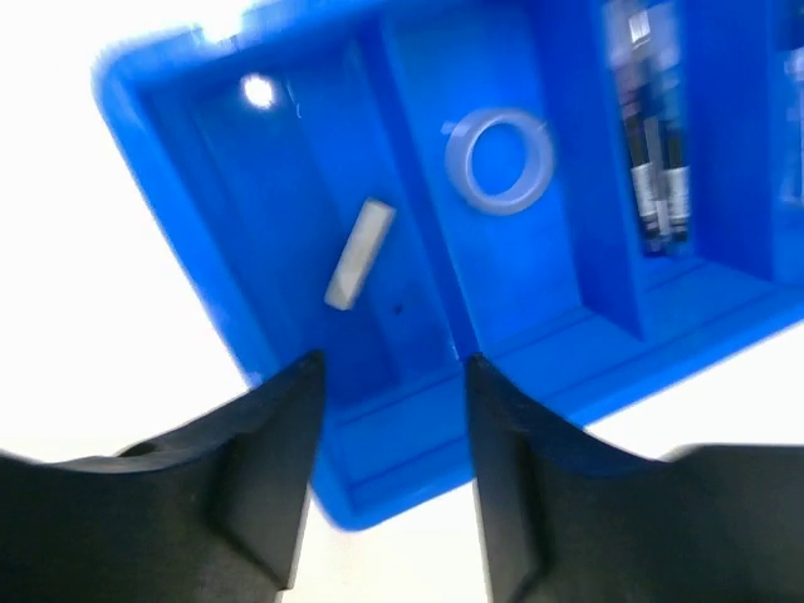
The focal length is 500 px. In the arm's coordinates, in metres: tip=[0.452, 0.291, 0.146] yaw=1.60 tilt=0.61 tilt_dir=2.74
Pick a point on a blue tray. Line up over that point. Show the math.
Blue tray: pixel (548, 289)
Where the gripper would land: (343, 271)
Gap right in the picture ≈ 0.119 m
Gap up in the picture ≈ -0.020 m
Picture right, in the arm's axes = (cos(yaw), sin(yaw)) = (cos(1.60), sin(1.60)) = (-0.029, 1.000)
Picture up, in the arm's axes = (-sin(yaw), cos(yaw)) = (-1.000, -0.029)
Move = gap right × picture right + gap up × picture up = 0.119 × (-0.029, 1.000) + (-0.020) × (-1.000, -0.029) = (0.017, 0.120) m
New position = tip + move = (0.452, 0.291) + (0.017, 0.120) = (0.469, 0.411) m
Distance to move = √(0.017² + 0.120²) = 0.121 m
Lined up before moving (within 0.02 m)? 0.121 ≥ 0.02, so no
